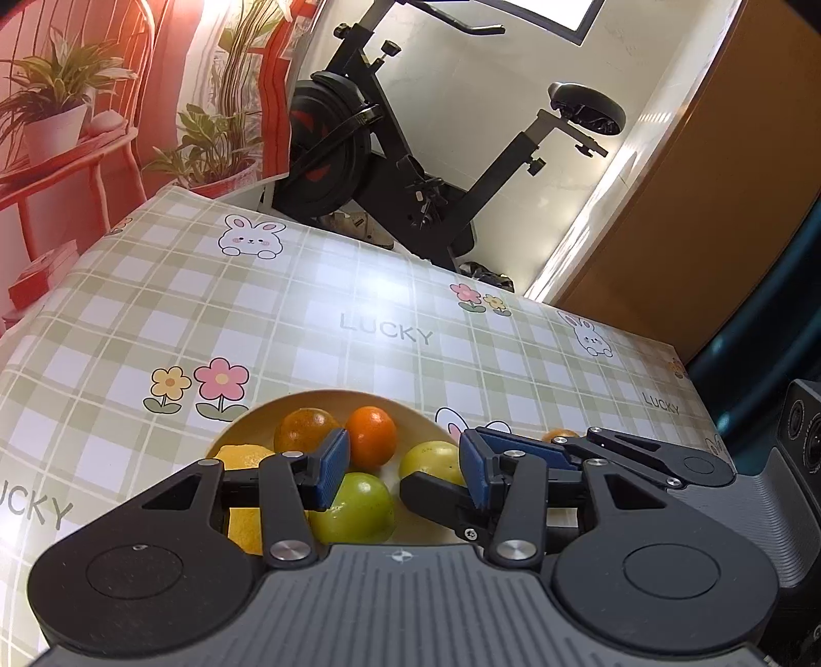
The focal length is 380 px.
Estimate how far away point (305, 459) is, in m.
0.105
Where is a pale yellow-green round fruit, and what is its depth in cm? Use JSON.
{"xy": [437, 457], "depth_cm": 22.3}
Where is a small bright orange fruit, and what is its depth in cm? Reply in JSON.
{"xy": [372, 429], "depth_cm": 23.5}
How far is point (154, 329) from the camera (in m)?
0.257
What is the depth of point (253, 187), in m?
0.966
